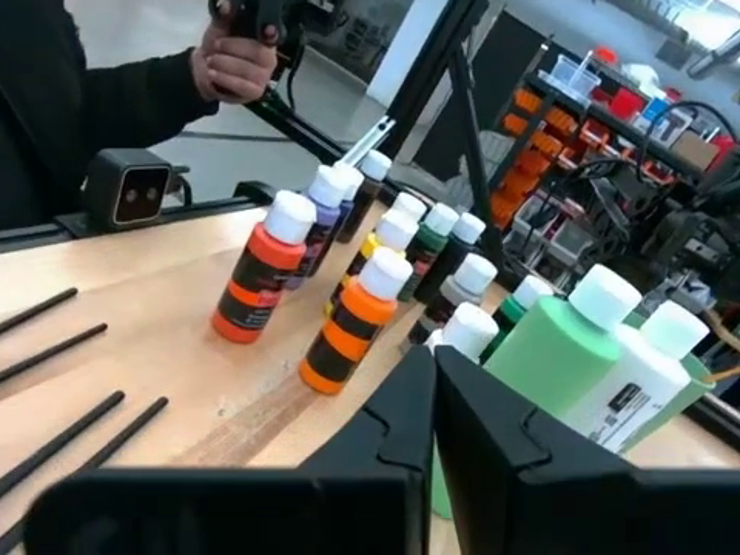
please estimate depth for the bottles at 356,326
As far as I can tell, the bottles at 356,326 are 11.9 inches from the camera.
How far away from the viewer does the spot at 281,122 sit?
The range from the camera to the spot at 281,122 is 30.6 inches.
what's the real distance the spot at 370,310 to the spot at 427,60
The spot at 370,310 and the spot at 427,60 are 18.7 inches apart.
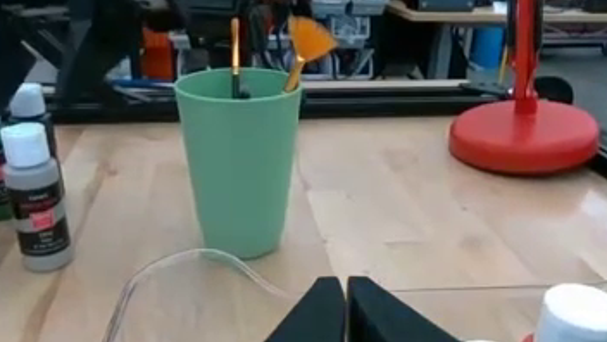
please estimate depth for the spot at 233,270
As far as I can tell, the spot at 233,270 is 15.3 inches from the camera.
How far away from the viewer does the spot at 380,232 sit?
The range from the camera to the spot at 380,232 is 17.5 inches.
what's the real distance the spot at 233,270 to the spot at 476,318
The spot at 233,270 and the spot at 476,318 are 6.5 inches apart.
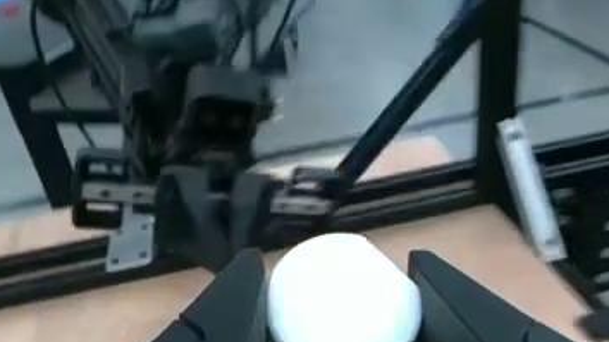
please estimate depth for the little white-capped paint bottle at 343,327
As far as I can tell, the little white-capped paint bottle at 343,327 is 3.7 inches from the camera.
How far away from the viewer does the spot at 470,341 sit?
The range from the camera to the spot at 470,341 is 3.1 inches.
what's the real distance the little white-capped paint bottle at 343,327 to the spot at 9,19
The little white-capped paint bottle at 343,327 and the spot at 9,19 are 54.2 inches apart.
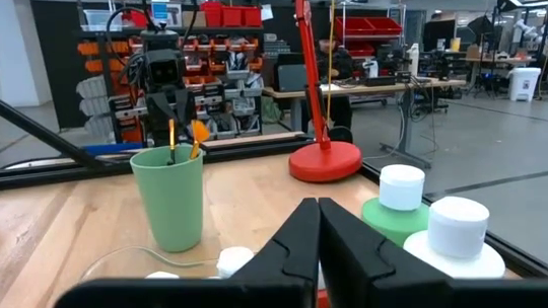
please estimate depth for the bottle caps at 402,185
As far as I can tell, the bottle caps at 402,185 are 8.0 inches from the camera.
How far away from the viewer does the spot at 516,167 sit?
The range from the camera to the spot at 516,167 is 104.7 inches.
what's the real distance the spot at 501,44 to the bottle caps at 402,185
The spot at 501,44 and the bottle caps at 402,185 are 236.2 inches apart.
